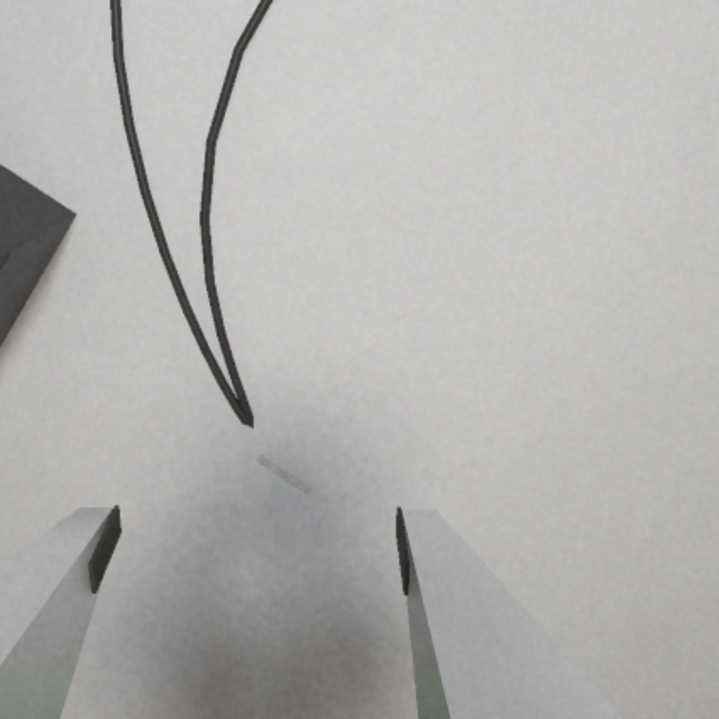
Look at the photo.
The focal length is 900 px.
Q1. If we only count the gripper's forward direction, how far is the driver bit from the fingertips?
A1. ~0.287 metres

Q2. Is point x=105, y=379 located at the right of the gripper, in this picture? Reply YES or NO.
A2. NO

Q3. I'm aiming for point x=381, y=271: left or right from here?
A3. right

Q4. Determine if the end effector, advanced 0.13 metres along its pointing direction, would still be short of point x=105, y=379. Reply YES or NO.
A4. YES

Q5. How deep is point x=381, y=271 relative to the fingertips, in the gripper's pointing direction?
A5. ~0.291 metres

